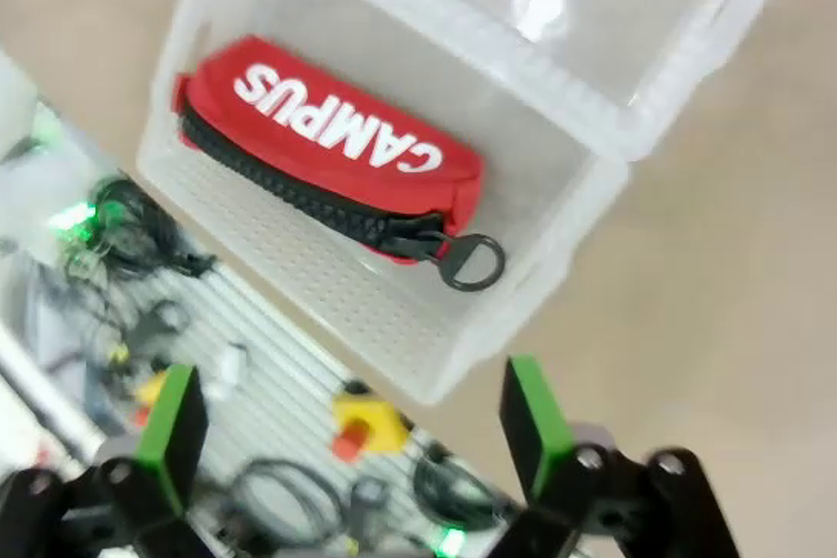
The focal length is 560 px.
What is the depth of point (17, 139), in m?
1.925
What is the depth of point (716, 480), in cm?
34.9
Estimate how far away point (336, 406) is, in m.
0.625
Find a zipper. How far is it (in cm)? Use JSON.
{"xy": [400, 235], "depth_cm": 31.7}
